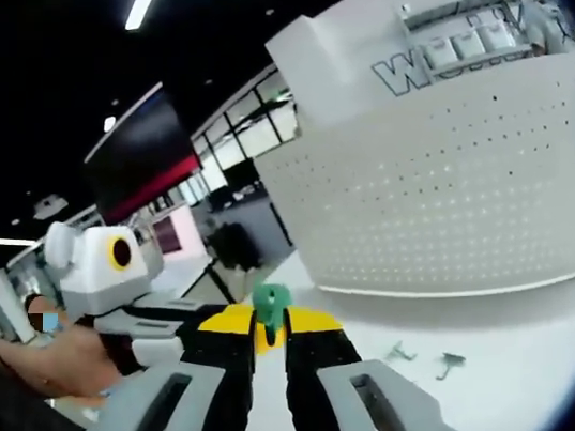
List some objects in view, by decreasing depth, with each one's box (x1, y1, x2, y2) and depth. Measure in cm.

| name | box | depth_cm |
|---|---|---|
| large black television | [224, 158, 260, 191] | 321.8 |
| large black television | [85, 83, 199, 225] | 69.7 |

